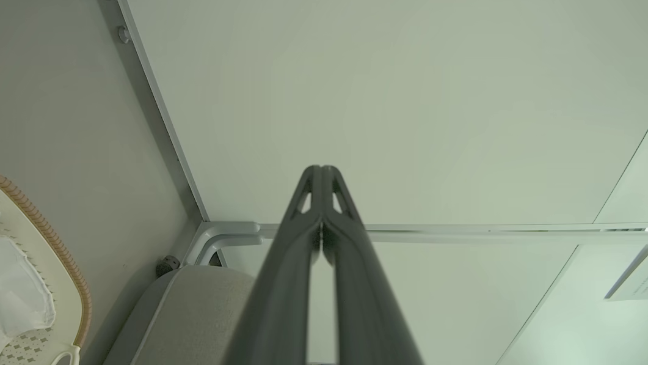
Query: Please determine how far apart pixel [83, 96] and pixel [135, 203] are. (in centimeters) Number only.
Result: 27.2
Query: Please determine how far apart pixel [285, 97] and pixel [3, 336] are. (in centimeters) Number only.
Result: 59.5
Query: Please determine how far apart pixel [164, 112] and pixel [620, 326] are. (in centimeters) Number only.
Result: 178.4
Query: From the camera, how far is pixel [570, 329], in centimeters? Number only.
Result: 120.1
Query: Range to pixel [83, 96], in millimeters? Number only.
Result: 538
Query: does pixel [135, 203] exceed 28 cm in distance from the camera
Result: yep
